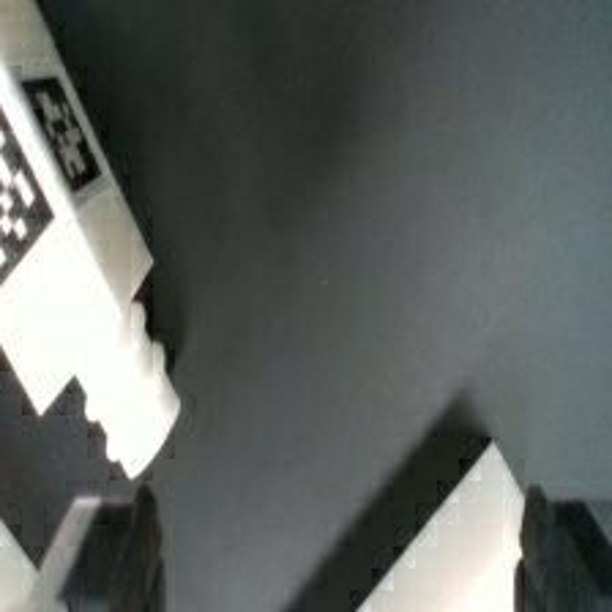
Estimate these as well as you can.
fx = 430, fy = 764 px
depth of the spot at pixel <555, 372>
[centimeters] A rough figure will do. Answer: 16 cm.
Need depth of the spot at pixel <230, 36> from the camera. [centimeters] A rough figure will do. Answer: 14 cm.
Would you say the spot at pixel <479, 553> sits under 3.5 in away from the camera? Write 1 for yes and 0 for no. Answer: 0
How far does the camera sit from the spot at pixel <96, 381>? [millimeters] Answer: 123 mm.
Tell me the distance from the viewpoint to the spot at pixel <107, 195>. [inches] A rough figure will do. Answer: 5 in.
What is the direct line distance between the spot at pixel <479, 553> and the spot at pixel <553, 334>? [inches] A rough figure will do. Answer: 2 in.
